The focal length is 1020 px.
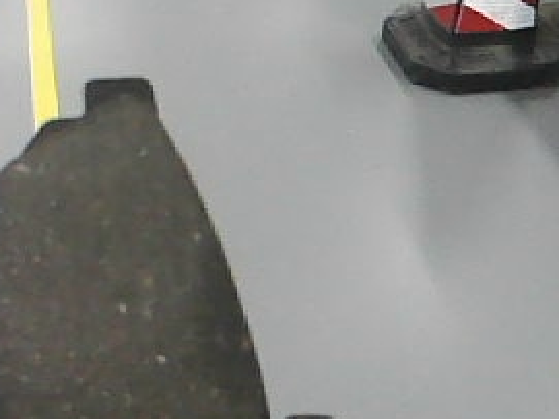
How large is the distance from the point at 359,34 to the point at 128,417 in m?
2.40

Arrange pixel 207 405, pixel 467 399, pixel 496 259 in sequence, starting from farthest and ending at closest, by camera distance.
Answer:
pixel 496 259
pixel 467 399
pixel 207 405

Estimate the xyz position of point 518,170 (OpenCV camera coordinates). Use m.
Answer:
(0.453, -0.074, 2.042)

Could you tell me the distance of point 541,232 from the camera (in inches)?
73.97

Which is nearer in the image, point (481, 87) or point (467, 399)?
point (467, 399)

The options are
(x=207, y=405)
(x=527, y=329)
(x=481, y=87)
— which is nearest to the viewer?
(x=207, y=405)

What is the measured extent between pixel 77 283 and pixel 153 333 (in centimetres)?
1.6

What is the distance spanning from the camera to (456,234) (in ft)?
6.11

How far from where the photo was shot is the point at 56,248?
6.45 inches

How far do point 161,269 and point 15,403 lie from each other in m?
0.03

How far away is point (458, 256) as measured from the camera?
181.1 cm

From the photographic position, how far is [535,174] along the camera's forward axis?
2.03 metres

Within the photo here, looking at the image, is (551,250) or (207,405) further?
(551,250)

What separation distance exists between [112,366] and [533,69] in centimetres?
221.8

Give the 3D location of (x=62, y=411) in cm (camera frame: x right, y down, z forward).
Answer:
(-3.1, 2.9, 14.4)

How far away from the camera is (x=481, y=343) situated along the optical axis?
1.64 meters

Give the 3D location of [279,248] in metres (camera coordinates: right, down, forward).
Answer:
(-0.001, 0.070, 1.804)

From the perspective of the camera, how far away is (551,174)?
2.03 meters

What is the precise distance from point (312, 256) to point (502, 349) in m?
0.35

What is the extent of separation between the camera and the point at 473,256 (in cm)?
181.3

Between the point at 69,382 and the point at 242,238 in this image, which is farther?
the point at 242,238

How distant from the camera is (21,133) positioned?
2022 millimetres
